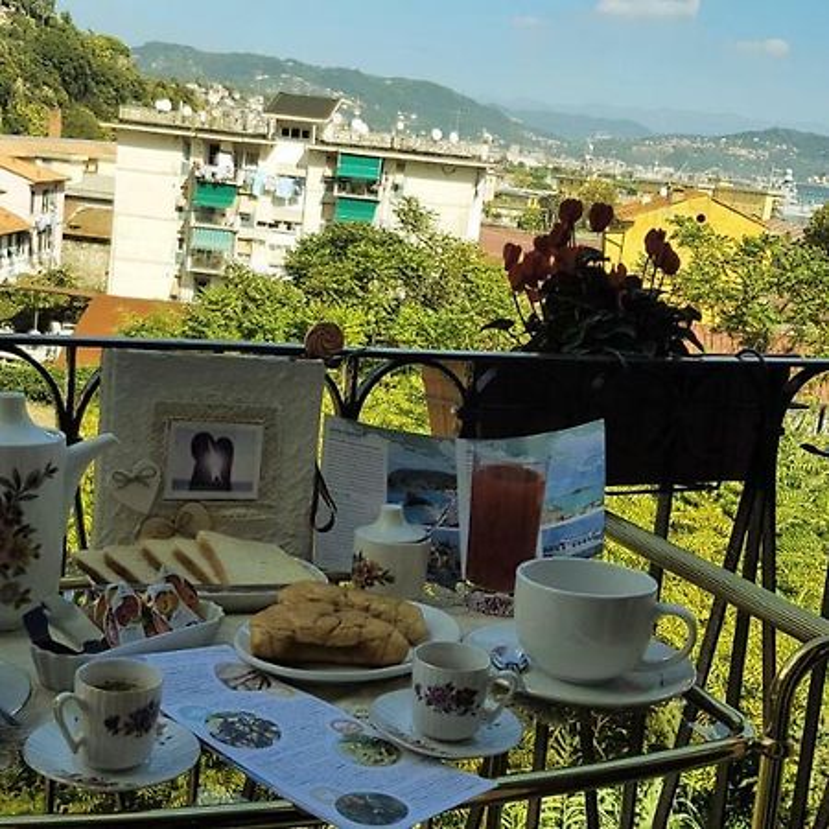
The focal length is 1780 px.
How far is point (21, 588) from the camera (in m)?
1.38
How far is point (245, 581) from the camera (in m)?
1.49
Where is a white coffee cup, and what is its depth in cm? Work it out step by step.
Pixel: (592, 619)
Opposite edges: (516, 603), (695, 642)
Span in the image = √((695 − 516)² + (642 − 603)²) = 183 px
Physical span ≈ 13.9 cm
Distance from the camera = focal length × physical span / span in the image = 1780 × 13.9 / 183 = 135.2 cm
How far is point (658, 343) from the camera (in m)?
2.05
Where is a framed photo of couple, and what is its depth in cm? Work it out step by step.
Pixel: (209, 443)
Opposite edges: (100, 428), (315, 450)
Span in the image = √((315 − 100)² + (450 − 428)²) = 216 px
Physical span ≈ 19.4 cm
Distance from the camera = focal length × physical span / span in the image = 1780 × 19.4 / 216 = 159.9 cm
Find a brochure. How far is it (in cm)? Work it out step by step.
Pixel: (448, 489)
Opposite edges: (330, 489), (603, 489)
Span in the image = 603 − 330 = 273 px
Physical span ≈ 25.0 cm
Distance from the camera = focal length × physical span / span in the image = 1780 × 25.0 / 273 = 163.0 cm
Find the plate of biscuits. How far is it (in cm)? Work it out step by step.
Pixel: (203, 566)
Opposite edges: (74, 557), (326, 577)
Span in the image = √((326 − 74)² + (577 − 557)²) = 253 px
Physical span ≈ 21.5 cm
Distance from the camera = focal length × physical span / span in the image = 1780 × 21.5 / 253 = 151.3 cm
